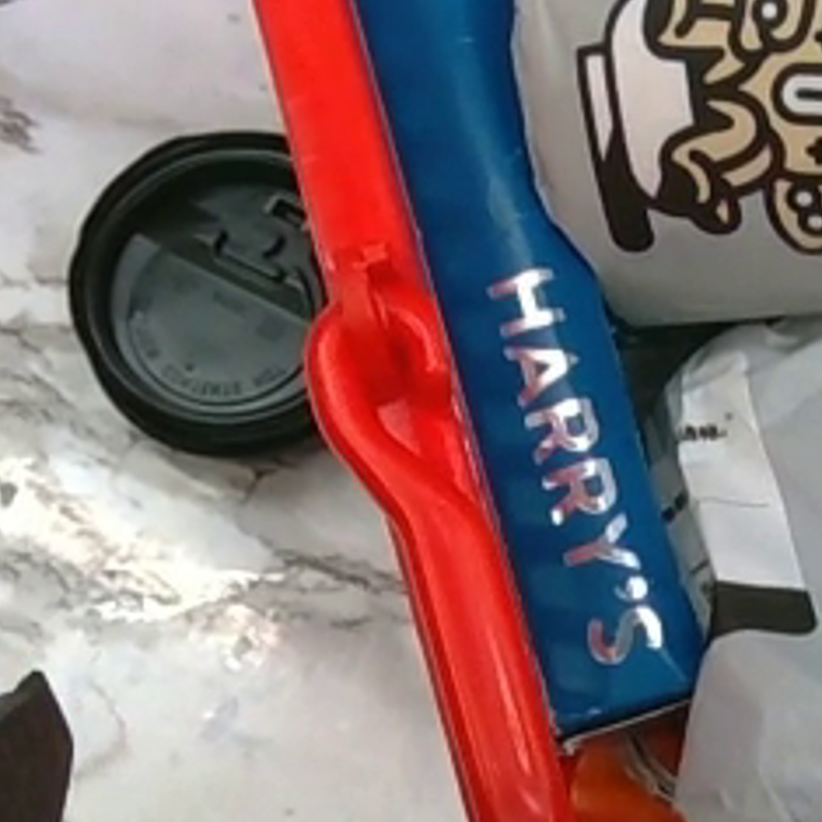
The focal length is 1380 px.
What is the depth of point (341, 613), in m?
0.43
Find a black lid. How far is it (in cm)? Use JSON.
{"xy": [194, 285], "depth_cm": 41.4}
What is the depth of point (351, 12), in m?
0.21
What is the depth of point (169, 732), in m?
0.42
